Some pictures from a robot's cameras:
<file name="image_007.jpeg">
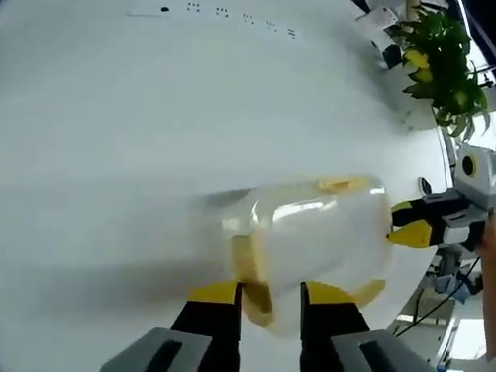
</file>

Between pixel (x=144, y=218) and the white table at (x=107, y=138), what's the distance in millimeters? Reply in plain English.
It comes to 74 mm.

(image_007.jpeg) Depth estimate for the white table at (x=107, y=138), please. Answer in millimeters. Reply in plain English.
That's 145 mm.

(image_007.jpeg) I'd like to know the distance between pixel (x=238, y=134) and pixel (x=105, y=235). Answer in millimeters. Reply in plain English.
Just about 154 mm.

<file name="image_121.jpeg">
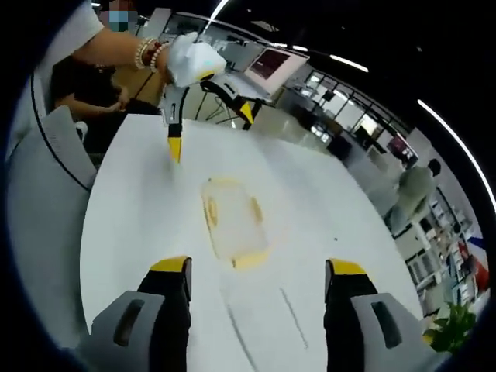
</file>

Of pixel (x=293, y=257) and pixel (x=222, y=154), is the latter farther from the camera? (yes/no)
Yes

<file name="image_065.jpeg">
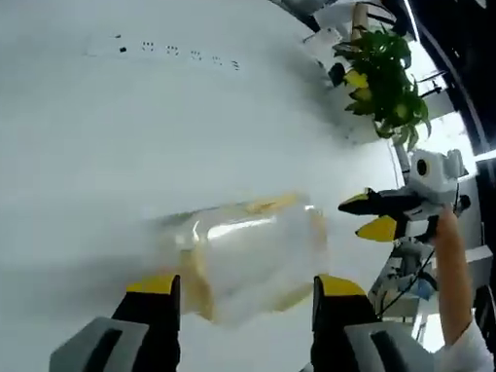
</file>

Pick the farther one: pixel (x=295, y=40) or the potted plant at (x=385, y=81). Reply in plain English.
My answer is pixel (x=295, y=40).

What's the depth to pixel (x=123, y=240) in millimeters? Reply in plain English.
172 mm from the camera.

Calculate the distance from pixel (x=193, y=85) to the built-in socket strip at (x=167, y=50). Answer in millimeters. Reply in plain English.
Around 80 mm.

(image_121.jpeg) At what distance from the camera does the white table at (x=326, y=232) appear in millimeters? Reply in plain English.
About 423 mm from the camera.

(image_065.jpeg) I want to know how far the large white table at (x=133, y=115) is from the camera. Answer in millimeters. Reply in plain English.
The large white table at (x=133, y=115) sits about 205 mm away.

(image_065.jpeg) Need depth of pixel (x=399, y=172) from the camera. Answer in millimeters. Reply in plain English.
Somewhere near 1302 mm.

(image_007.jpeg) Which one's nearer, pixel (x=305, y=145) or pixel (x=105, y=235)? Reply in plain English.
Pixel (x=105, y=235), it seems.

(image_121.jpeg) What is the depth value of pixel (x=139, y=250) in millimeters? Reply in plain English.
I'd estimate 193 mm.

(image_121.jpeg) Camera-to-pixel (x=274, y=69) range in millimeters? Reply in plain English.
I'd say 555 mm.

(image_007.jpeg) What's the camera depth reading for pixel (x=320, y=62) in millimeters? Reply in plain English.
It's roughly 303 mm from the lens.

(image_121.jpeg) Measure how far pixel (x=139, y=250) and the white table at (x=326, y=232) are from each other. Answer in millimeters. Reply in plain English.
I get 447 mm.

